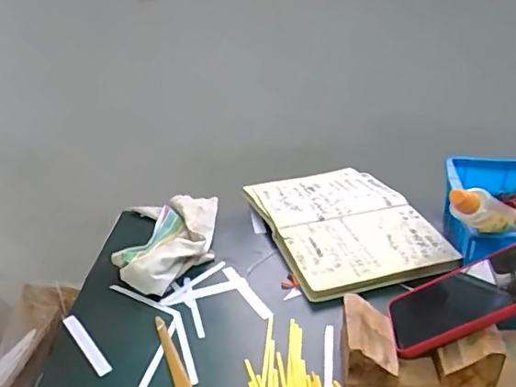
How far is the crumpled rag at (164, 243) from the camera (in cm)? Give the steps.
Edge pixels: (111, 255), (214, 255)
Physical size: about 14.9 cm
Apparent size = 214 - 111 = 103 px
Focal length: about 520 px
Depth = focal length * physical size / apparent size = 520 * 14.9 / 103 = 75.2 cm
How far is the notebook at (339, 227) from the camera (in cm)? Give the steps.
Edge pixels: (243, 188), (459, 264)
Physical size: about 33.5 cm
Apparent size = sqrt((459 - 243)^2 + (264 - 188)^2) = 229 px
Depth = focal length * physical size / apparent size = 520 * 33.5 / 229 = 76.1 cm
